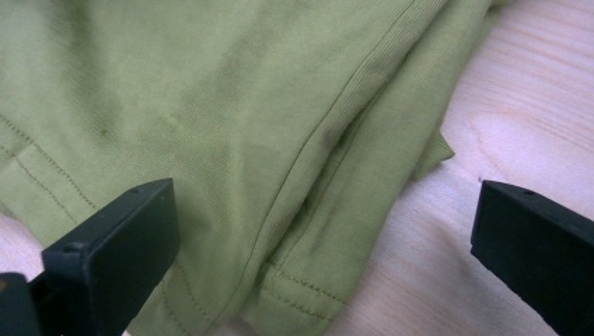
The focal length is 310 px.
How far is the point at x=104, y=130 from where the picture was taken (centimetres)? Format: JSON
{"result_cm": 10.1}
the depth at the point at x=572, y=164 (centimetres)? Format: JSON
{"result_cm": 10.9}
How far does the camera sit from the point at x=456, y=284 (centimetres)? Format: JSON
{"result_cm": 9.8}
Checking: how far is the point at x=58, y=217 from my camera right now (centimetres)? Format: JSON
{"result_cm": 9.2}
